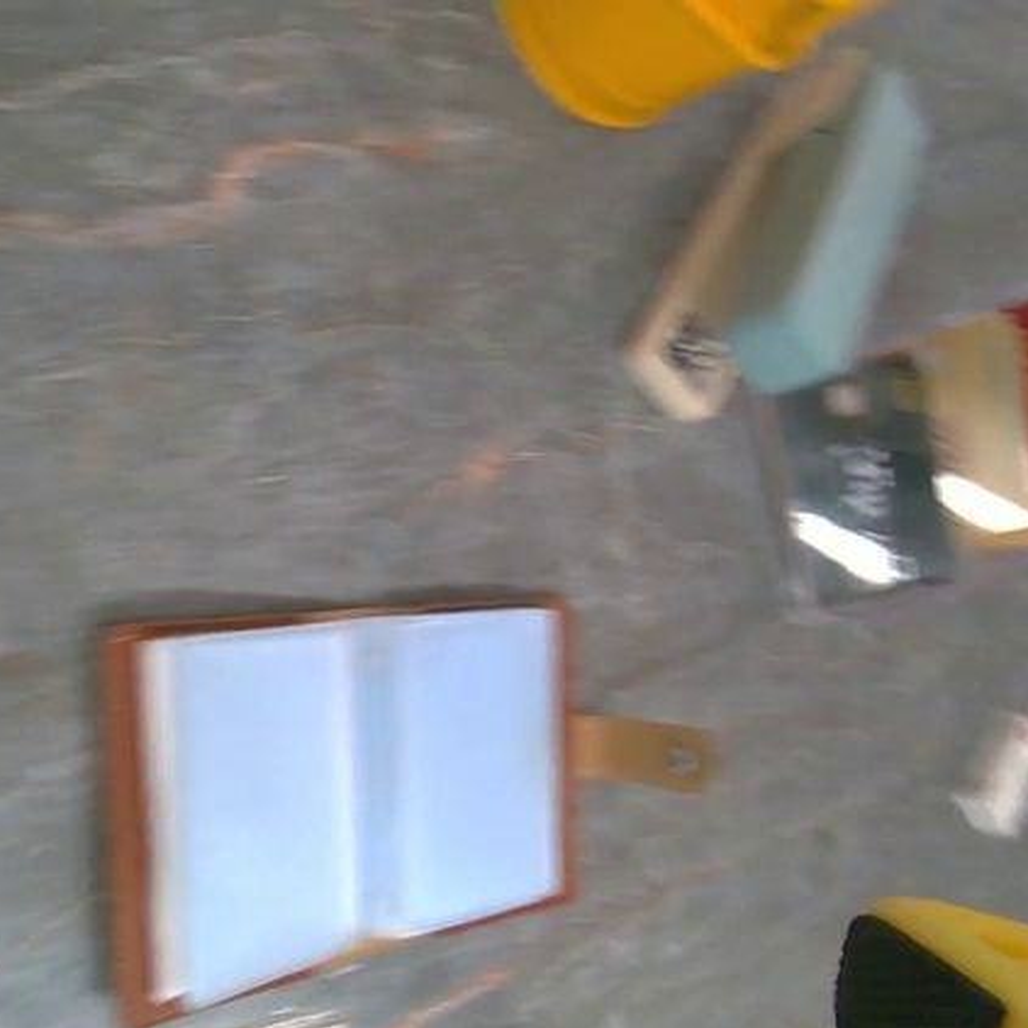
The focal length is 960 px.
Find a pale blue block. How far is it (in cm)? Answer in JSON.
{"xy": [844, 183], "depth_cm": 30.9}
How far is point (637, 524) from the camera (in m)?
0.347
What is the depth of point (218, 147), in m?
0.259
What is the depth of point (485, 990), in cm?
31.7
